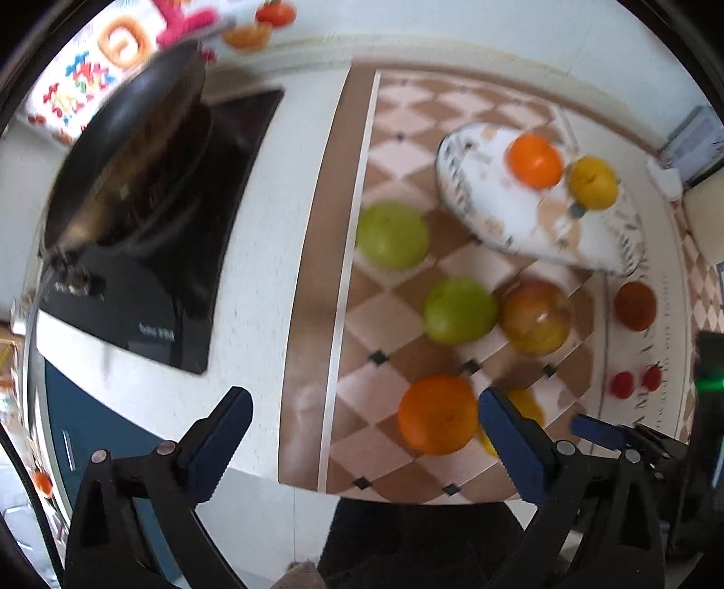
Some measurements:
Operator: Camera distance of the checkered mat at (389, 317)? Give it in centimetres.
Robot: Approximately 23.9 cm.
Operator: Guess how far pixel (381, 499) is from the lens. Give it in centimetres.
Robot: Close to 21.4 cm.
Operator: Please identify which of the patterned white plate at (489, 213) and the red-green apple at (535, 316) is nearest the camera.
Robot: Pretty sure it's the red-green apple.
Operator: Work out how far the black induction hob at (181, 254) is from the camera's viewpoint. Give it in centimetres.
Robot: 26.6 cm or so.
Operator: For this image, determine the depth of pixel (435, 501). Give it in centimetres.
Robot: That's 20.8 cm.
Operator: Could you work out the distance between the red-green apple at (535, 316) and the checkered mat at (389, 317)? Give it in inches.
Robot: It comes to 4.8 in.
